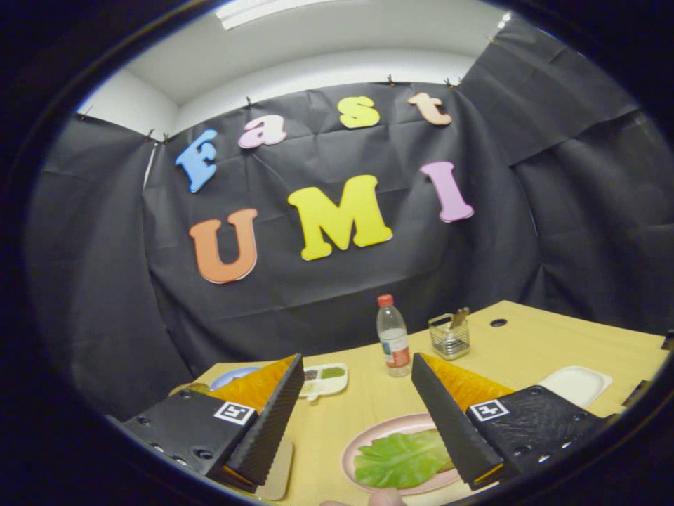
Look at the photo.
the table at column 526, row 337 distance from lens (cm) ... 39
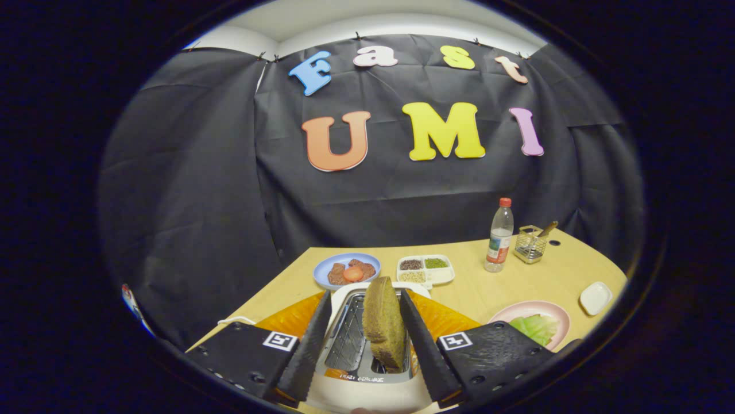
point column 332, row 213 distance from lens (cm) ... 82
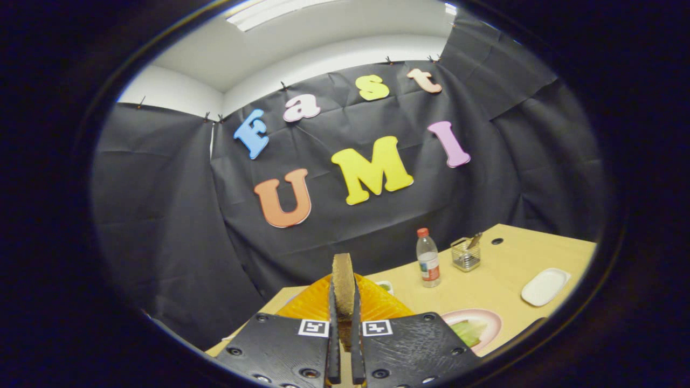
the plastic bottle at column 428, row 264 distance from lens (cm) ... 44
